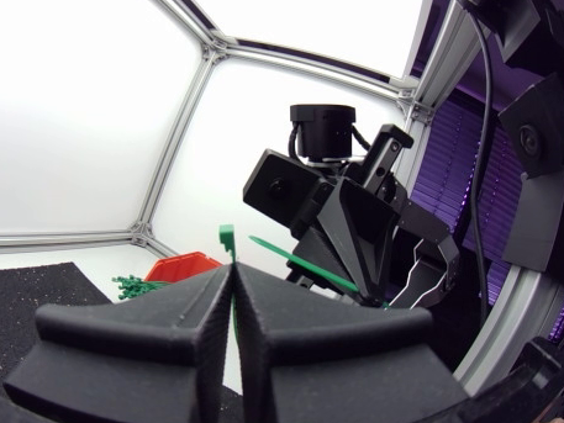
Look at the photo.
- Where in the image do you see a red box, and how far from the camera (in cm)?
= (x=180, y=266), 68.5 cm
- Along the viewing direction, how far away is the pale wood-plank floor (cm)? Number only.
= not in the image
